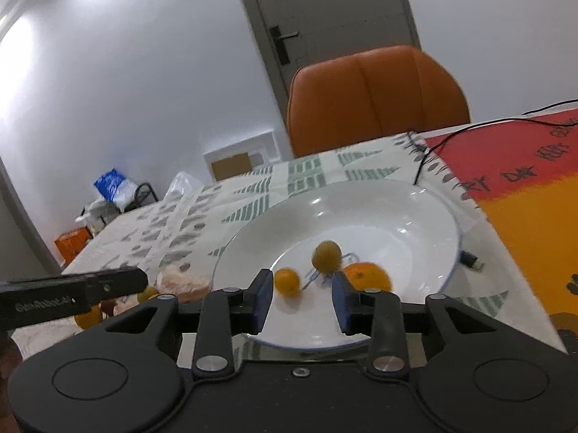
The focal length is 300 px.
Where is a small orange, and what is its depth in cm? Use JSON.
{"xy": [286, 279], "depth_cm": 23.7}
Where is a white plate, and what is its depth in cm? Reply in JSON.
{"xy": [394, 224], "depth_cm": 27.7}
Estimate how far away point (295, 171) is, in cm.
50.6
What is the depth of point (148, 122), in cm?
171.5
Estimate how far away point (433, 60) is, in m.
0.690
